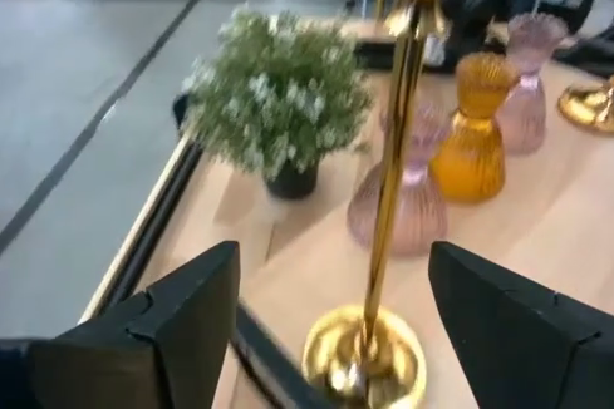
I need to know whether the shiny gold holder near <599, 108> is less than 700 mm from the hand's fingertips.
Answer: yep
